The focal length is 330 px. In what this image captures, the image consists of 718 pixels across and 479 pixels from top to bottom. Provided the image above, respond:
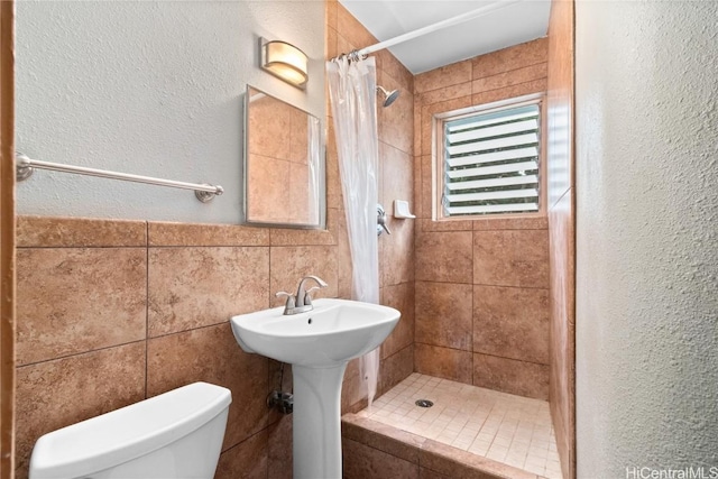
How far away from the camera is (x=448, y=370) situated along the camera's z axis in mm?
2408

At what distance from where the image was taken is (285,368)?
1.42m

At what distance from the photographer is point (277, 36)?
149 cm

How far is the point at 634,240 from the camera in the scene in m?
0.56

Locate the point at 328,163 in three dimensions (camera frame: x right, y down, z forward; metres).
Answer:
(-0.16, -0.40, 1.70)

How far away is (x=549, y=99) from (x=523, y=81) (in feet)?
1.25

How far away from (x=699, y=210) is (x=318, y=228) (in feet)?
4.59

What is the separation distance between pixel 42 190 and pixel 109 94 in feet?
1.09

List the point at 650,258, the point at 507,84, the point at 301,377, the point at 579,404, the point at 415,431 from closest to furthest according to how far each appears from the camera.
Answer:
the point at 650,258, the point at 579,404, the point at 301,377, the point at 415,431, the point at 507,84

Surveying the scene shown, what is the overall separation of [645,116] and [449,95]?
212cm

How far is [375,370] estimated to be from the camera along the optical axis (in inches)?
73.1

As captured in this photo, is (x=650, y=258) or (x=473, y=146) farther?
(x=473, y=146)

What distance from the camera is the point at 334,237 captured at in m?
1.70

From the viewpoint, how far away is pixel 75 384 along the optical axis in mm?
838

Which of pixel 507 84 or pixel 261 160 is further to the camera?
pixel 507 84

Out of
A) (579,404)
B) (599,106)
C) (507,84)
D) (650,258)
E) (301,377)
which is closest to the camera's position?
(650,258)

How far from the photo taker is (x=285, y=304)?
137cm

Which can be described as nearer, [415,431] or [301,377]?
[301,377]

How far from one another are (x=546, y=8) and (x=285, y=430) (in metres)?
2.57

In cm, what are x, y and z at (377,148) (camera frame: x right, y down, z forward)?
(11, -55, 197)

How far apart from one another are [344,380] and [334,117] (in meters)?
1.39

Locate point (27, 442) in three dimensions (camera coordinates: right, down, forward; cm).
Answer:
(-77, 47, 76)

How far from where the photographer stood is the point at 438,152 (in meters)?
2.56
